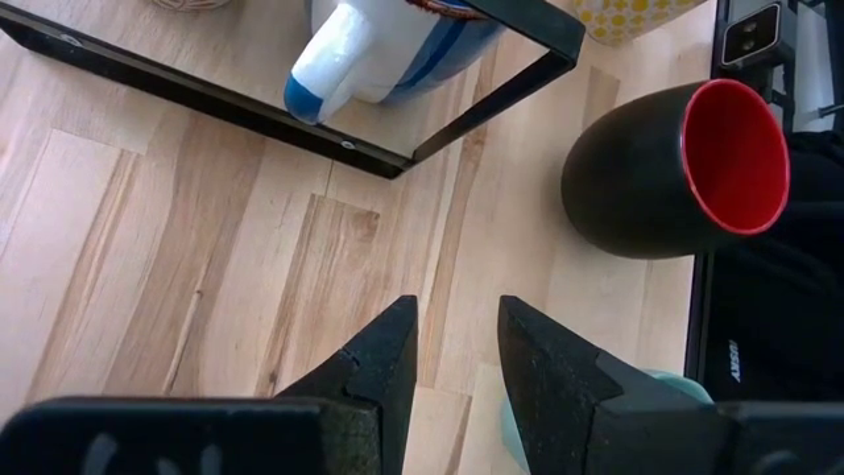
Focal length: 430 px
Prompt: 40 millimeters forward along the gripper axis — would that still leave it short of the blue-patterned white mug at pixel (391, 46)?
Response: Yes.

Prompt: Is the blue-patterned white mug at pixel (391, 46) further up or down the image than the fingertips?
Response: Up.

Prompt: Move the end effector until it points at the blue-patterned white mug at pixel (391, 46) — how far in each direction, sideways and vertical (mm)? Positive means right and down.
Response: (-22, -68)

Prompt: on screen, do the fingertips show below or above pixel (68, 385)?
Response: Above.

